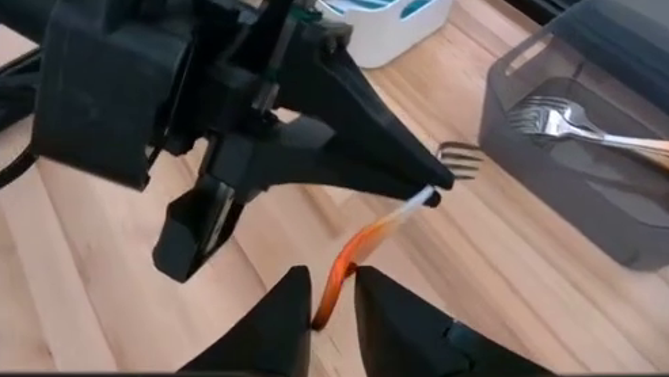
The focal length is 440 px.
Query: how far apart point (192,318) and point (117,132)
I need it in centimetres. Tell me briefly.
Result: Measured point to point, point (192,318) and point (117,132) are 27.9 cm apart.
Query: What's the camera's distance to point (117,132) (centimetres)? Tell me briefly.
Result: Point (117,132) appears at a camera distance of 11.5 cm.
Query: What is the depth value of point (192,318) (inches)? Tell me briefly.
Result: The distance between the lens and point (192,318) is 14.1 in.
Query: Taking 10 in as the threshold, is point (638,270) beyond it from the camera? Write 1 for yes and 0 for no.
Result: 1
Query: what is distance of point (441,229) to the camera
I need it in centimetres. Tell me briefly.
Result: The camera is separated from point (441,229) by 38.3 cm.
